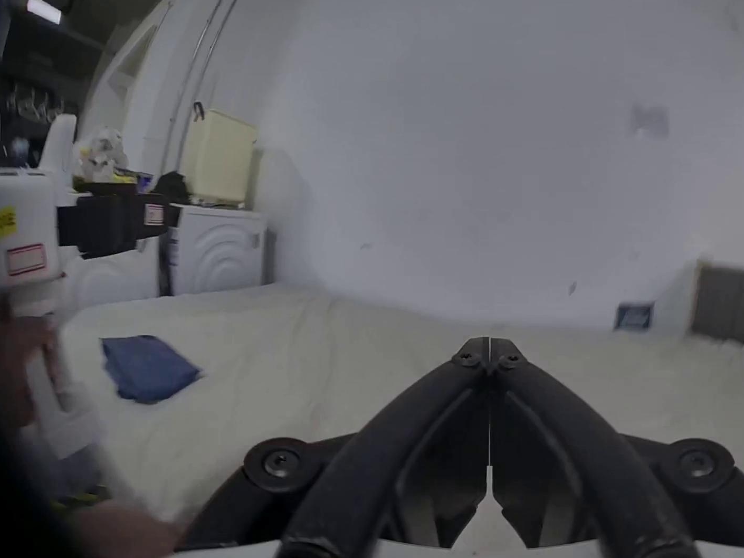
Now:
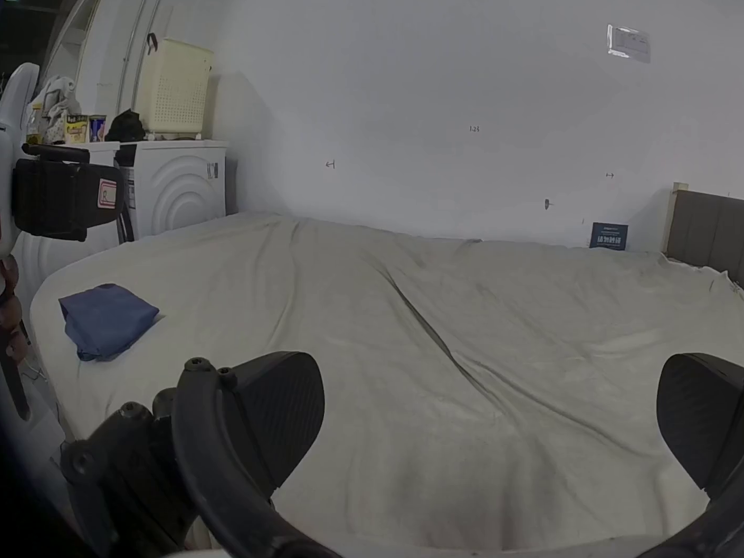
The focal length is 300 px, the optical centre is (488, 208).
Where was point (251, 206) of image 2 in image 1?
[288, 279]
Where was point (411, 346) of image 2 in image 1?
hidden
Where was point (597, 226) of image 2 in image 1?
[622, 307]
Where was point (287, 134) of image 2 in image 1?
[326, 214]
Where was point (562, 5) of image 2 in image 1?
[580, 92]
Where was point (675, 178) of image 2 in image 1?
[698, 253]
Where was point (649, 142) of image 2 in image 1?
[670, 220]
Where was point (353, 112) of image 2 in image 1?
[388, 199]
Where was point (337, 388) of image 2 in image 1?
hidden
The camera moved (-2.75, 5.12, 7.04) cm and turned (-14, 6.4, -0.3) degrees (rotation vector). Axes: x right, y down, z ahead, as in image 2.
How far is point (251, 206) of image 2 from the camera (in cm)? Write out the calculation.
Same point in image 1: (288, 279)
Lens distortion: too large to triangulate
Depth by eye ≈ 126.4 cm
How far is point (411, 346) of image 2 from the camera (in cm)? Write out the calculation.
Same point in image 1: hidden, so can't triangulate
Depth by eye ≈ 45.6 cm
